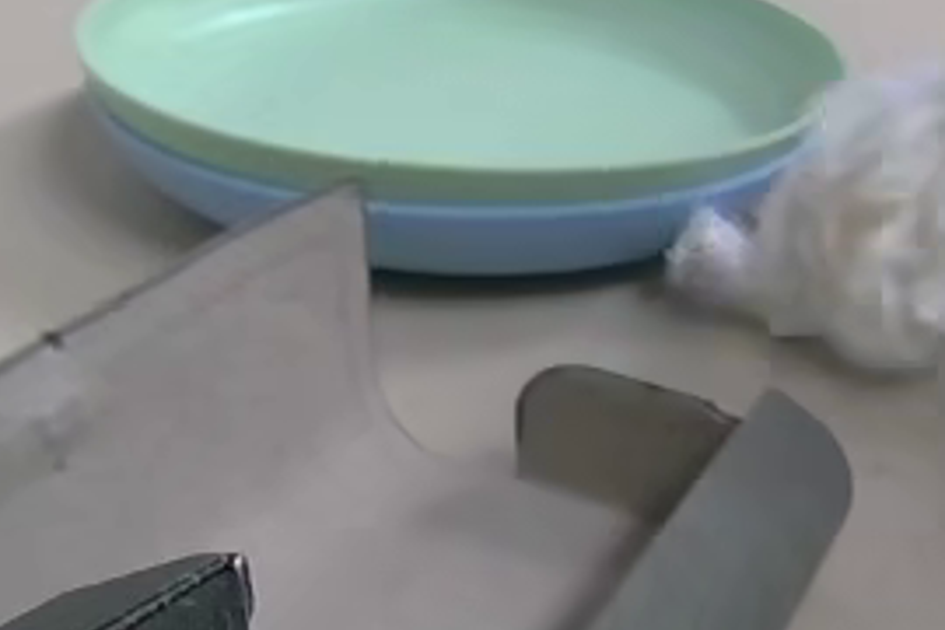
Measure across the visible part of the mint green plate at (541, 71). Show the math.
Physical size ≈ 18.3 cm
Edge pixels: (89, 71), (841, 71)
Apparent size = 841 - 89 = 752 px
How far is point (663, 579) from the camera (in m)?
0.181
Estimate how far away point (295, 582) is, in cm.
21.8
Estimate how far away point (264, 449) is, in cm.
22.8
